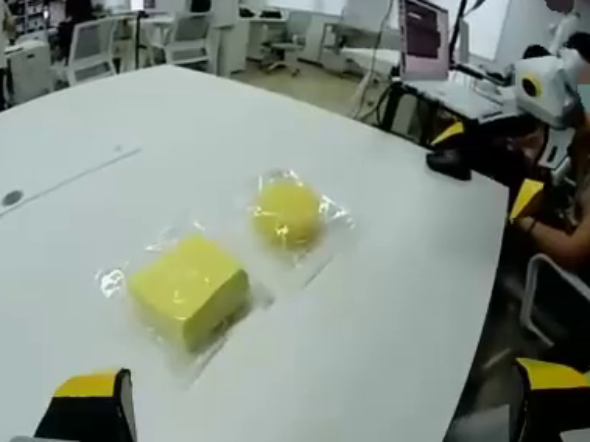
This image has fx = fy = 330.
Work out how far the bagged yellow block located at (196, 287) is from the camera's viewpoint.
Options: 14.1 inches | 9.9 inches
9.9 inches
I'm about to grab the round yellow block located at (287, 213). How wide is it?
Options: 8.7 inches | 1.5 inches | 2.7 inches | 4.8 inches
2.7 inches
